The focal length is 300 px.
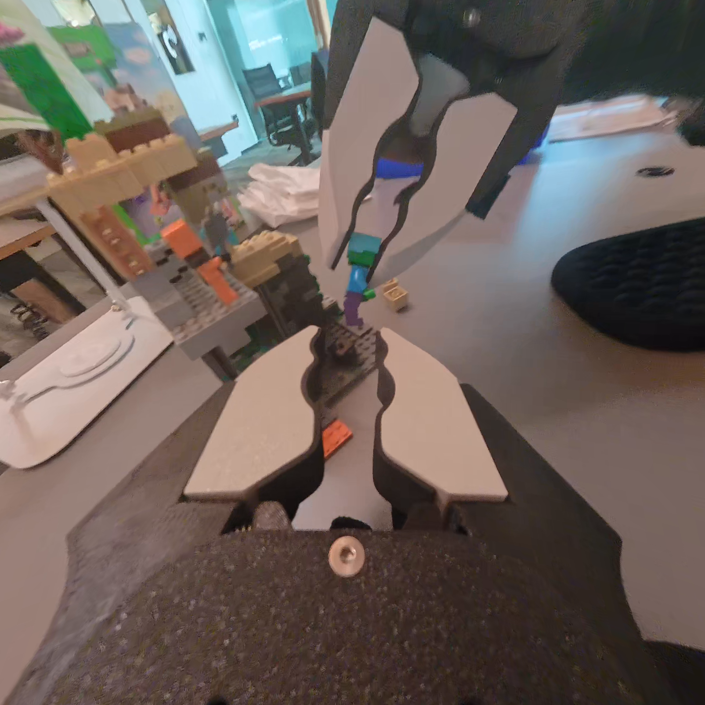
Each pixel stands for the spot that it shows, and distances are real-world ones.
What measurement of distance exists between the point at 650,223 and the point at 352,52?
34.4cm

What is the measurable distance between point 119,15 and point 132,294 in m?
5.711

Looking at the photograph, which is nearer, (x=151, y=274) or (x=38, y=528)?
(x=151, y=274)

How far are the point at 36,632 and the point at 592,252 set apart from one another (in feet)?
1.472

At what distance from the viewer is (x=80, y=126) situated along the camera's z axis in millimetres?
138

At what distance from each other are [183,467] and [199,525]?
1.5 cm

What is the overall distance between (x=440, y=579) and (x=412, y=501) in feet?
0.072

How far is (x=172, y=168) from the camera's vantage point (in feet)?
0.507

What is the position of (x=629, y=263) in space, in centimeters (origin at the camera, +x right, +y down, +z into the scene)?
(21.7, -7.0, 23.2)

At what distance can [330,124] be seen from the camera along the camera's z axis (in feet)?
0.398

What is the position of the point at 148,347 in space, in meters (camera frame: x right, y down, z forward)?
(-0.223, -0.006, 0.324)

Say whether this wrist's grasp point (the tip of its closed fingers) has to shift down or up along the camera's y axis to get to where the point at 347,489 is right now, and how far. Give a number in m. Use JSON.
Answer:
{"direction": "down", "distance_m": 0.091}

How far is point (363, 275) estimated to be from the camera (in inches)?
5.56

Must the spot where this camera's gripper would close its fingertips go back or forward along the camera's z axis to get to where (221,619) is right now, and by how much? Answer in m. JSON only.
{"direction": "back", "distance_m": 0.102}

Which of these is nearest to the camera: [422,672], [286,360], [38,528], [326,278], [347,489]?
[422,672]

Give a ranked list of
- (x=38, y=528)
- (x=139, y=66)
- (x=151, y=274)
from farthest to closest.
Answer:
(x=139, y=66) > (x=38, y=528) > (x=151, y=274)

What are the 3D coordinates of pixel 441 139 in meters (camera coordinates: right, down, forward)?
(0.037, -0.088, 0.123)

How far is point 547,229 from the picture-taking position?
324 mm

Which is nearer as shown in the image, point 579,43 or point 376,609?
point 376,609

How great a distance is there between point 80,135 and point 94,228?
49 mm

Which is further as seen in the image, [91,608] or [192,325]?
[192,325]

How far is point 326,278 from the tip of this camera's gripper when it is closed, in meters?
0.225

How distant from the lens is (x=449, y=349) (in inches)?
9.26

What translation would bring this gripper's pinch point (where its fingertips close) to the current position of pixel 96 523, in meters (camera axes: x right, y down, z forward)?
(-0.048, 0.042, -0.087)

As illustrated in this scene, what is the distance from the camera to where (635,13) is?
0.158 m

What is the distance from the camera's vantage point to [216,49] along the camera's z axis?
469.0 centimetres

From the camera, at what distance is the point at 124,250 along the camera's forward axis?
0.141 meters
